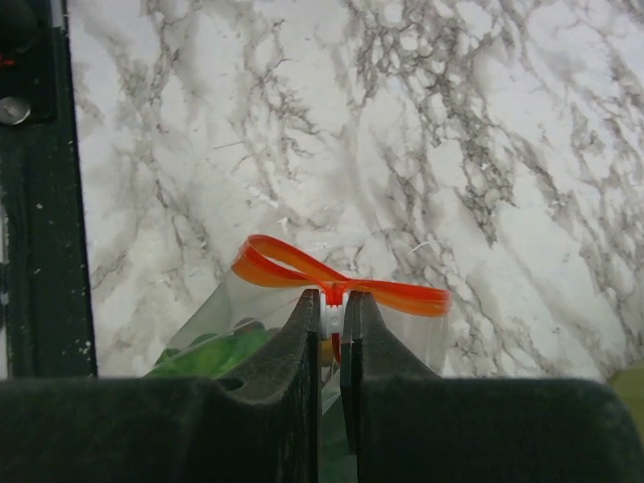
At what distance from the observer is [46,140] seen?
17.08 inches

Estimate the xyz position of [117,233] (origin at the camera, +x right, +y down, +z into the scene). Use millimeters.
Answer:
(-185, -7, 412)

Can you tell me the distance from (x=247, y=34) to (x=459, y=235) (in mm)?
317

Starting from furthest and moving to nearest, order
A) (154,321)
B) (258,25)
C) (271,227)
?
1. (258,25)
2. (271,227)
3. (154,321)

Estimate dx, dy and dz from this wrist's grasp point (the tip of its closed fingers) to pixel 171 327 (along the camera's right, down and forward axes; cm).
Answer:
(-13.6, 5.6, 24.2)

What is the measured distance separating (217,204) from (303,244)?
0.090 meters

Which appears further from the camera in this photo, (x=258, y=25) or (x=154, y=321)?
(x=258, y=25)

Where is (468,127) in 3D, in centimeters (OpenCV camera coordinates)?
(16.3, -12.7, 47.2)

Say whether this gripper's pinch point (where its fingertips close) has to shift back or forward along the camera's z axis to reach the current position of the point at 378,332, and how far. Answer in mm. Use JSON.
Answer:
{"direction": "back", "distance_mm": 48}

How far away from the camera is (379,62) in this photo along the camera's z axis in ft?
1.600

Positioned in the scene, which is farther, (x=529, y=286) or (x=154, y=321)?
(x=529, y=286)

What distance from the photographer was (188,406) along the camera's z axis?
3.3 centimetres

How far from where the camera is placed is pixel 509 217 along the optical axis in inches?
17.47

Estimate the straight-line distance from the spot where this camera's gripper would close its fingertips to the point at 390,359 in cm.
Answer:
6.5

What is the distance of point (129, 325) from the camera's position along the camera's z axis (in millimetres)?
389

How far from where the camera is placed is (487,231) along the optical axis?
437 millimetres

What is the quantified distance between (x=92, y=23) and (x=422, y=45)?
0.356m

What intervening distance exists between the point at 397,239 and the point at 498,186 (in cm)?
13.0

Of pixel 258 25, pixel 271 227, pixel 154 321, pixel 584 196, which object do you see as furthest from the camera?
pixel 258 25

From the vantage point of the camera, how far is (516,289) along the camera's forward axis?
1.382 ft

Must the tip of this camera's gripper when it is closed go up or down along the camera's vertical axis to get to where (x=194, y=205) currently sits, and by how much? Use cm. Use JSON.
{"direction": "up", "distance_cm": 5.3}

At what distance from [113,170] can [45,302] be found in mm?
131

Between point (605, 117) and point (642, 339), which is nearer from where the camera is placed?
point (642, 339)

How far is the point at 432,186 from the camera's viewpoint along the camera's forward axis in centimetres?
44.8

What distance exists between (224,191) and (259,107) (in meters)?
0.100

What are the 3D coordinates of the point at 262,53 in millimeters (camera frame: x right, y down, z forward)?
(-64, -203, 479)

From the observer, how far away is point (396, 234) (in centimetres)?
43.0
